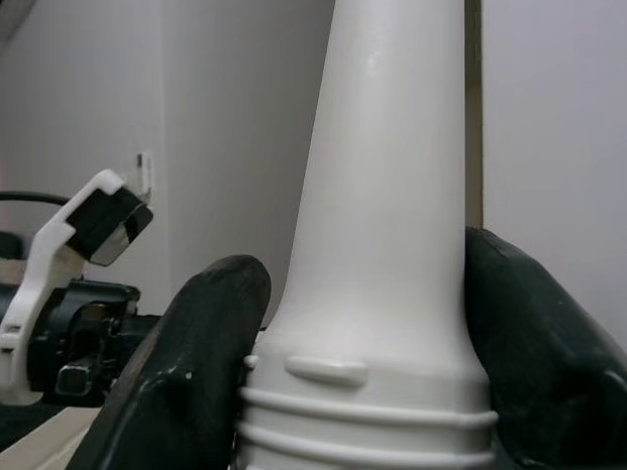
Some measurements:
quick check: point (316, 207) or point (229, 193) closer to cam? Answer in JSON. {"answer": "point (316, 207)"}
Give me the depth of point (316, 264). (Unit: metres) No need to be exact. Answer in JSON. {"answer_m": 0.08}
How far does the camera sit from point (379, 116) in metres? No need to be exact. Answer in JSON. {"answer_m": 0.08}
